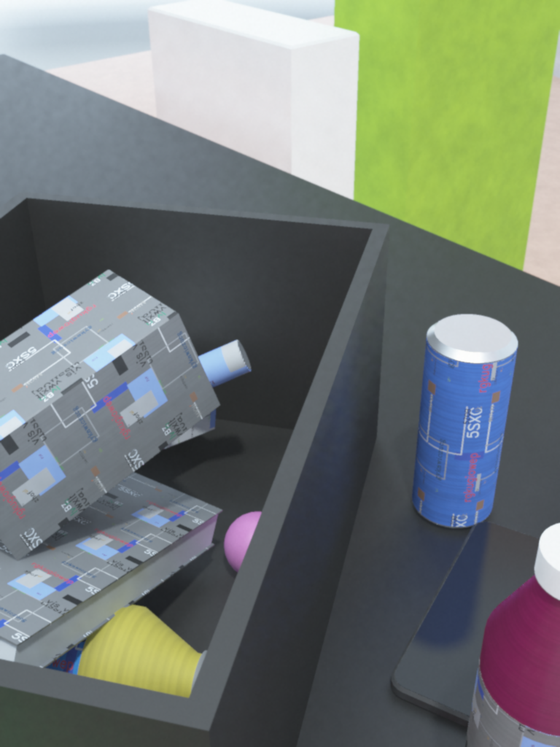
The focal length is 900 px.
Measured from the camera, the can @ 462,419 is 53.1 cm away.
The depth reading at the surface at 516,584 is 53.0 cm.
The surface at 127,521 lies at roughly 49.0 cm from the camera.
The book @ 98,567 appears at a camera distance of 43.8 cm.
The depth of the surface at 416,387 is 72.1 cm.
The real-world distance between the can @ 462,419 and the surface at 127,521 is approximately 20.3 cm.
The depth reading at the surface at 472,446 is 54.2 cm.
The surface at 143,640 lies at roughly 43.5 cm from the camera.
